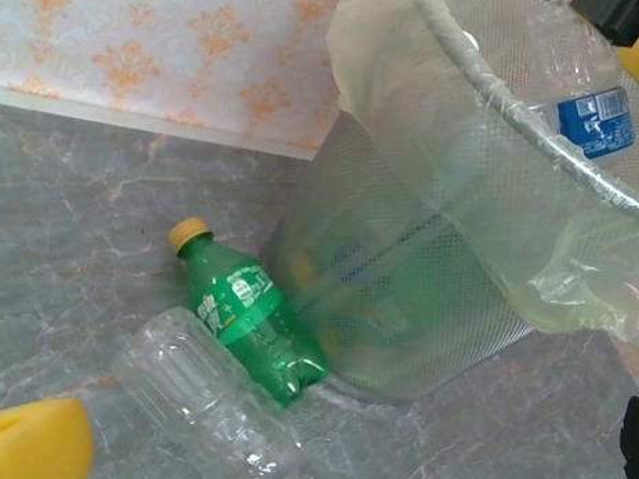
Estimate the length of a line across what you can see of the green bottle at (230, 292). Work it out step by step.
Real span ≈ 15.8 cm
Opposite edges: (176, 224), (305, 387)
Span in pixels = √((305 - 176)² + (387 - 224)²) = 208 px
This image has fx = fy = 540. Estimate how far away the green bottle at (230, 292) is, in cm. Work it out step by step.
Depth = focal length × real span / span in pixels = 540 × 15.8 / 208 = 41.0 cm
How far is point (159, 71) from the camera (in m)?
0.525
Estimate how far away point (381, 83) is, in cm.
30.6
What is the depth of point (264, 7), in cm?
50.2
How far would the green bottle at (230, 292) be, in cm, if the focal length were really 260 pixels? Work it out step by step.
Depth = focal length × real span / span in pixels = 260 × 15.8 / 208 = 19.8 cm
